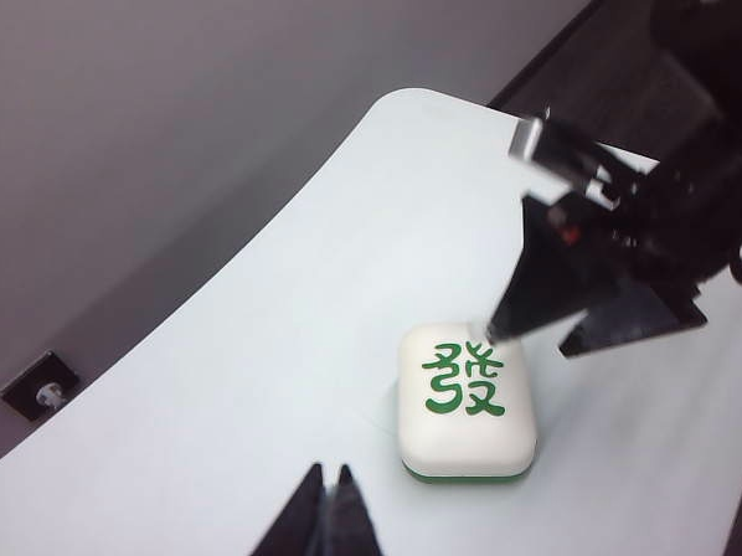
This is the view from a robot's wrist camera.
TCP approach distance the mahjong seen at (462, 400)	20.1 cm
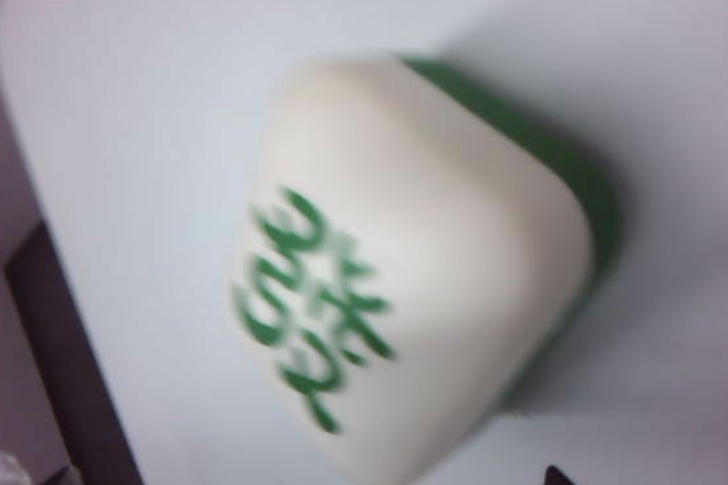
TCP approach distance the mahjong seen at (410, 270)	3.7 cm
